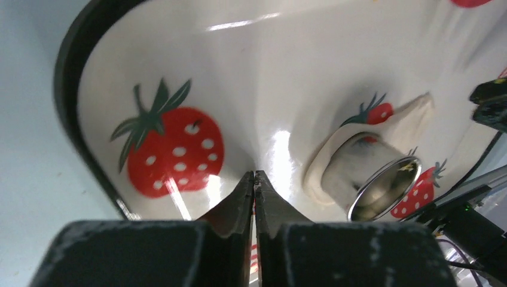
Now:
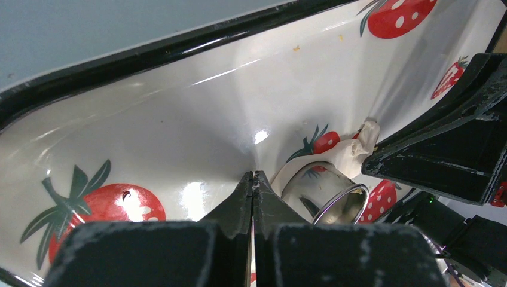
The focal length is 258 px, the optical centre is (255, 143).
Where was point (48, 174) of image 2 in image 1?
[140, 80]
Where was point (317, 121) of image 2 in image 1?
[376, 87]
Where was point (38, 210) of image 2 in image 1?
[125, 116]
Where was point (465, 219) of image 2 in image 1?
[504, 233]
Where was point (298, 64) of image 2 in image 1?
[372, 17]
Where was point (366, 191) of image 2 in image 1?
[419, 167]
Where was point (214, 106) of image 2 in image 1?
[290, 45]
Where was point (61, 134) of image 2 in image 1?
[159, 39]
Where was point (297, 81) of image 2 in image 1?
[367, 36]
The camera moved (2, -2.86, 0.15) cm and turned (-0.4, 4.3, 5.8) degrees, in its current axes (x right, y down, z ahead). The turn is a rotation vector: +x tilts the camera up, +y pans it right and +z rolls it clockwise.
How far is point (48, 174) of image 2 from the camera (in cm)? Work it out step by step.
Match in image 1: (140, 80)
Lens distortion: small
With the camera's turn undone = (140, 80) rotated by (0.4, -4.3, -5.8) degrees = (110, 89)
Disparity in y = 89 − 174 = -85 px
Pixels from centre = 89 − 143 = -54 px
Depth = (focal length × move down − pixels from centre × move ahead) / disparity = (258 × (-2.86) − (-54) × 0.15) / (-85) = (-737.88 − (-8.1)) / (-85) = -729.78 / (-85) = 8.6 cm
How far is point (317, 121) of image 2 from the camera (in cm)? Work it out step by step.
Match in image 1: (376, 87)
Lens distortion: small
With the camera's turn undone = (376, 87) rotated by (0.4, -4.3, -5.8) degrees = (347, 76)
Disparity in y = 76 − 121 = -45 px
Pixels from centre = 76 − 143 = -67 px
Depth = (focal length × move down − pixels from centre × move ahead) / disparity = (258 × (-2.86) − (-67) × 0.15) / (-45) = (-737.88 − (-10.05)) / (-45) = -727.83 / (-45) = 16.2 cm
